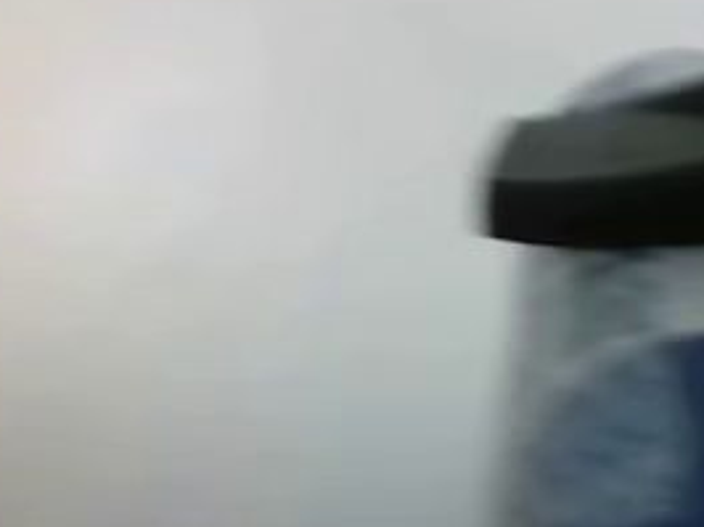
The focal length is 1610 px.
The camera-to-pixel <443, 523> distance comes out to 45.7 centimeters.
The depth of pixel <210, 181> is 41.0 centimeters.
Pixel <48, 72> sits 38.4 centimeters from the camera.
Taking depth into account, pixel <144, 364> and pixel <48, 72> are 7.2 centimeters apart.
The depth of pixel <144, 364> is 39.9 centimeters.
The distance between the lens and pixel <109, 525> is 39.4 centimeters.
